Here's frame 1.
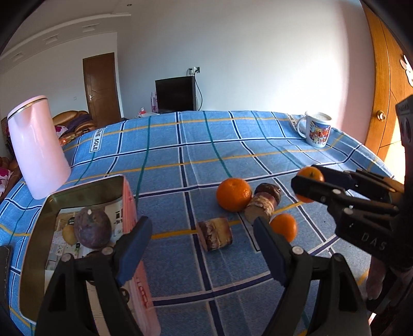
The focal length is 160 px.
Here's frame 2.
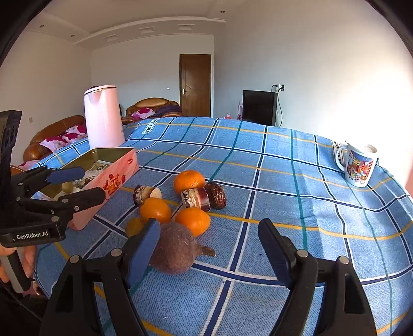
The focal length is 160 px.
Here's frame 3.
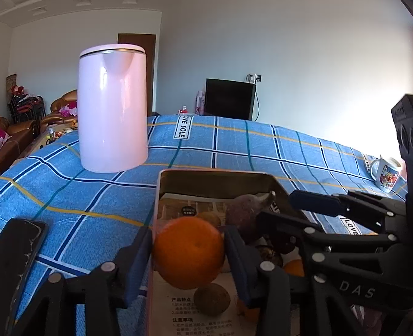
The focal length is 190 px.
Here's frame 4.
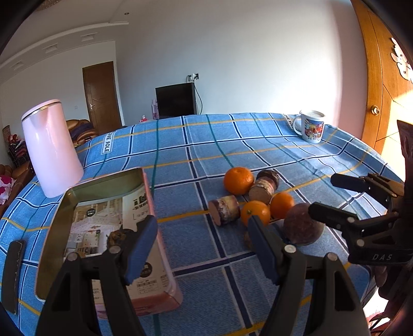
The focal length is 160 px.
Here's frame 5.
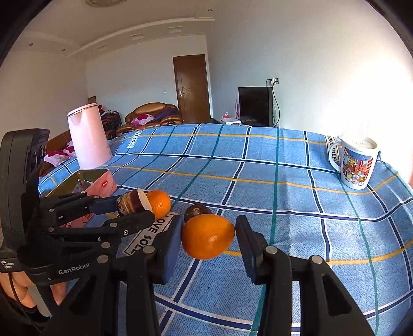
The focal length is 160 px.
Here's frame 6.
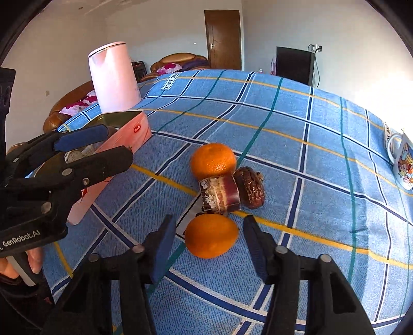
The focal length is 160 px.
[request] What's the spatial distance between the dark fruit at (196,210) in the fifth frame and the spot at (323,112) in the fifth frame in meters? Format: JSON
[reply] {"answer_m": 1.29}
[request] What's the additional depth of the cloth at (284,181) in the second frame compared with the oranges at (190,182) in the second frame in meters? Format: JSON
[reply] {"answer_m": 0.05}
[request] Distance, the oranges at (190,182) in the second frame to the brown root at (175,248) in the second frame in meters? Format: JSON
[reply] {"answer_m": 0.12}
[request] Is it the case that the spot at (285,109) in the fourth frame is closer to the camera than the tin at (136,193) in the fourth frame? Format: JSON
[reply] {"answer": false}
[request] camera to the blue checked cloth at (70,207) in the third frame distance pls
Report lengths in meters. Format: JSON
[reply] {"answer_m": 0.19}
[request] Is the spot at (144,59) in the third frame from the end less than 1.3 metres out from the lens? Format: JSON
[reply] {"answer": false}
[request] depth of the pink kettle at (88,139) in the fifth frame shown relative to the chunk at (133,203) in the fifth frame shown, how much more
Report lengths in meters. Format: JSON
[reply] {"answer_m": 0.25}
